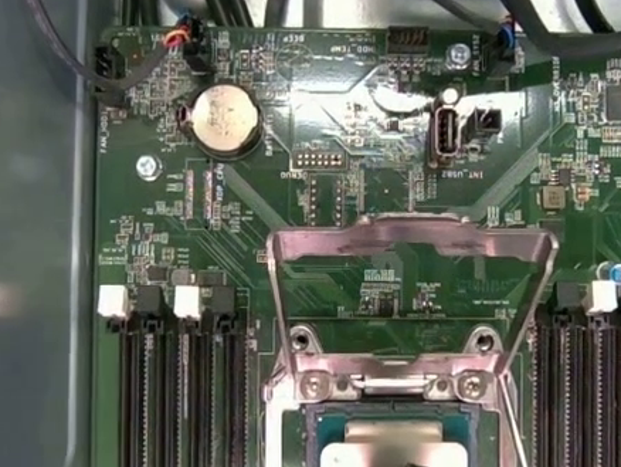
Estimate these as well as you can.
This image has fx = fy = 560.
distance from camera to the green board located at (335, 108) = 17.8 cm
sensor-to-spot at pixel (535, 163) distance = 17.2 cm
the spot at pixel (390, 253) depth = 17.2 cm
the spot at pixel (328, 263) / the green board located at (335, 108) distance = 4.8 cm
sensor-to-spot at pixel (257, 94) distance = 18.0 cm
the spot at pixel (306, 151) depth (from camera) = 17.7 cm
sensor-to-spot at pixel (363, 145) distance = 17.6 cm
